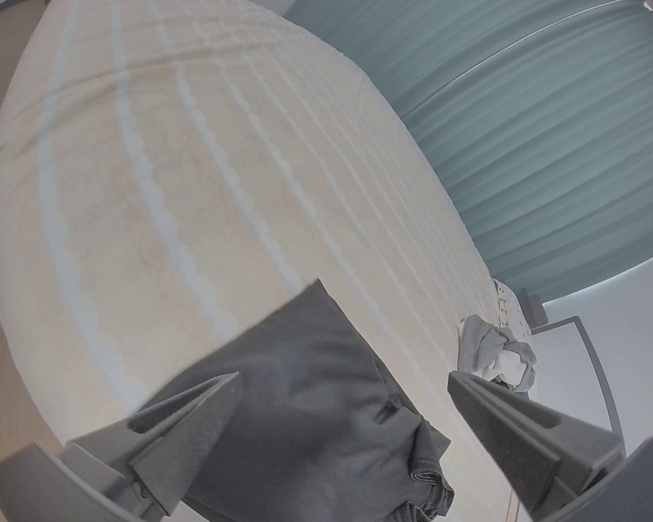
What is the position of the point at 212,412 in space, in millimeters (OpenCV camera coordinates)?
(-45, 57, 70)

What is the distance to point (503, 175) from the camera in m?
1.148

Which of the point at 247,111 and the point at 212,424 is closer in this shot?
the point at 212,424

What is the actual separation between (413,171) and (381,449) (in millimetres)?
778

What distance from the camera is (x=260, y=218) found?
211 mm

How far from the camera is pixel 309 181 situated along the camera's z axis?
0.926 feet

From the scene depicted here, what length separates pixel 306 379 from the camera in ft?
0.537

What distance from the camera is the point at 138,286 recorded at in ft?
0.392

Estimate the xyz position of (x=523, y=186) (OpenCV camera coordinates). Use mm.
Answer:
(1263, -497, 1096)

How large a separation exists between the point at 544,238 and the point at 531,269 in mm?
254

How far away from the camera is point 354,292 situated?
25.5 cm

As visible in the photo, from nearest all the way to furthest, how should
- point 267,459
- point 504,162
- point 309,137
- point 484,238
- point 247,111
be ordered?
point 267,459 → point 247,111 → point 309,137 → point 504,162 → point 484,238

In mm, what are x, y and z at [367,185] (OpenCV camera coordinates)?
(75, -140, 398)

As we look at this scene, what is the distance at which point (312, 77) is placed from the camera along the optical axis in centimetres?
46.6

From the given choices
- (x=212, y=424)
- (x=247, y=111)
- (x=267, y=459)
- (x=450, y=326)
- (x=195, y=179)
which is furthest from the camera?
(x=450, y=326)

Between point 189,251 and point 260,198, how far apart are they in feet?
0.305

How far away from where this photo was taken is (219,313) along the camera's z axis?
0.151 meters

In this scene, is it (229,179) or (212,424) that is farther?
(229,179)

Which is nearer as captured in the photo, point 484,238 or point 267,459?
point 267,459

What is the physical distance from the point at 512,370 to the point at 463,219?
1313 millimetres

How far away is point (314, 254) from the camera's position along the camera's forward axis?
23.8cm

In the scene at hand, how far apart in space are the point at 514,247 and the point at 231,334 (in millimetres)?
1786

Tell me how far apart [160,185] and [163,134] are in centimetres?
6.2
